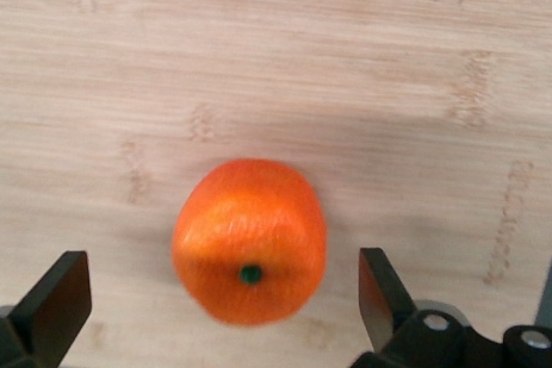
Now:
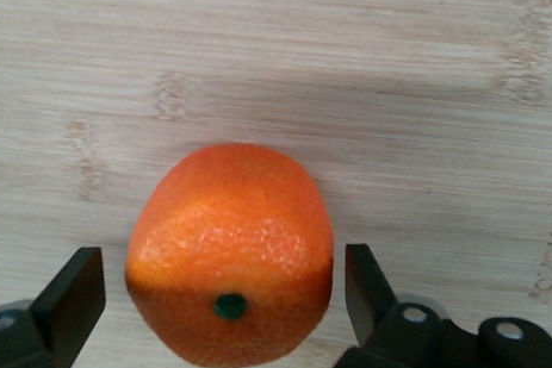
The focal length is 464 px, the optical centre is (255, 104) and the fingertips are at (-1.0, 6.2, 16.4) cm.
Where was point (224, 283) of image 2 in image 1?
[247, 257]
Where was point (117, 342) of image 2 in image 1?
[152, 321]
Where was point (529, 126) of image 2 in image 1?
[477, 147]
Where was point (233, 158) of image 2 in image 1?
[251, 168]
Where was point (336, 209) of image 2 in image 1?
[330, 210]
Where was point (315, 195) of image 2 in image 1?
[313, 198]
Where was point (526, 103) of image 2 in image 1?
[473, 129]
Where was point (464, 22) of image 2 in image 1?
[423, 68]
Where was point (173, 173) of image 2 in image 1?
[206, 179]
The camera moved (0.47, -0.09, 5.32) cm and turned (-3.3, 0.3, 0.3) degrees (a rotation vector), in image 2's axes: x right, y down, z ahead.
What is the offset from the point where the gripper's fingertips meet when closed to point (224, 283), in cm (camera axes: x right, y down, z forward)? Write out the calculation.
Match in image 1: (247, 257)
Lens distortion: small
With the camera's turn undone = (247, 257) rotated by (3.3, -0.3, -0.3) degrees = (245, 228)
Parallax in y = 228 − 283 = -55 px
Pixels from centre = 228 − 104 = 124 px
Depth = (focal length × move down − pixels from centre × move ahead) ÷ parallax = (464 × (-0.09) − 124 × 5.32) ÷ (-55) = (-41.76 − 659.68) ÷ (-55) = -701.44 ÷ (-55) = 12.8 cm
Right of the camera = (x − centre x) × depth ÷ focal length = (224 − 255) × 12.8 ÷ 464 = -0.9 cm
Down from the camera = (y − centre y) × depth ÷ focal length = (283 − 104) × 12.8 ÷ 464 = 4.9 cm
From the fingertips = (right, down, depth) − fingertips = (-0.9, 4.9, 12.8) − (-1.0, 6.2, 16.4) = (0.1, -1.3, -3.6) cm
Is that point where the fingertips would close? maybe
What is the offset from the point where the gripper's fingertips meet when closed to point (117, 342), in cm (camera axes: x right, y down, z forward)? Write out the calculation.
Match in image 1: (152, 321)
Lens distortion: small
With the camera's turn undone = (152, 321) rotated by (3.3, -0.3, -0.3) degrees = (153, 290)
Parallax in y = 290 − 342 = -52 px
Pixels from centre = 290 − 104 = 186 px
Depth = (focal length × move down − pixels from centre × move ahead) ÷ parallax = (464 × (-0.09) − 186 × 5.32) ÷ (-52) = (-41.76 − 989.52) ÷ (-52) = -1031.28 ÷ (-52) = 19.8 cm
Right of the camera = (x − centre x) × depth ÷ focal length = (117 − 255) × 19.8 ÷ 464 = -5.9 cm
Down from the camera = (y − centre y) × depth ÷ focal length = (342 − 104) × 19.8 ÷ 464 = 10.2 cm
From the fingertips = (right, down, depth) − fingertips = (-5.9, 10.2, 19.8) − (-1.0, 6.2, 16.4) = (-4.9, 4.0, 3.4) cm
Is that point where the fingertips would close? no
